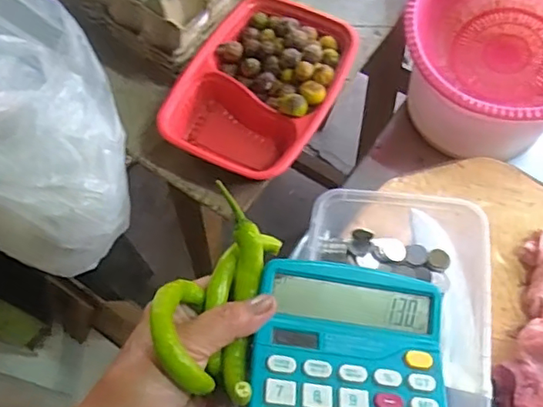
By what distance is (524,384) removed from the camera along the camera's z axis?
0.485 meters

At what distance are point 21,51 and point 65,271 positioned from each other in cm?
22.8

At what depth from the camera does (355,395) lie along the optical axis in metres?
0.317

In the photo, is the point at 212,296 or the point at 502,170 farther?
the point at 502,170

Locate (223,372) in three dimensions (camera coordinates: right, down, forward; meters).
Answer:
(-0.028, 0.100, 0.327)

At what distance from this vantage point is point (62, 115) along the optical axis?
1.583 ft

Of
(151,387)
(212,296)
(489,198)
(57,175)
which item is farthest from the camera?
(489,198)

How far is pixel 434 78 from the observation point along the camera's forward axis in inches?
23.92

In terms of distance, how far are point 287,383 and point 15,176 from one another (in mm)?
301

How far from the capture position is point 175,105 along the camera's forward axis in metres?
0.559

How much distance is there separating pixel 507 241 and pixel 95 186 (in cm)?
41.5

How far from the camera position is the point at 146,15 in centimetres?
57.8

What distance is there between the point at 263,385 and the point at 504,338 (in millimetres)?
322

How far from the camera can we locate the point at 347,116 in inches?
61.76

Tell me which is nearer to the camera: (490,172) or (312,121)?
(312,121)

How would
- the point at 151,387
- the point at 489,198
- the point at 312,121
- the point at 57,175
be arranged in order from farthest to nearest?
the point at 489,198 > the point at 312,121 > the point at 57,175 > the point at 151,387

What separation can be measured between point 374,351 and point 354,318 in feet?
0.077

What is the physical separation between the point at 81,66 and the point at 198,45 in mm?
141

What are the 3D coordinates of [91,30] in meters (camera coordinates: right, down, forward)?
(-0.207, -0.199, 0.635)

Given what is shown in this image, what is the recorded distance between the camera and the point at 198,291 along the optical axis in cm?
33.9

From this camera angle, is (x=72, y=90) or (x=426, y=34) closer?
(x=72, y=90)

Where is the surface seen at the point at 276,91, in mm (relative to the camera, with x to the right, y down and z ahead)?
(6, -117, 585)

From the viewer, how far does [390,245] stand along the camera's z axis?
560mm
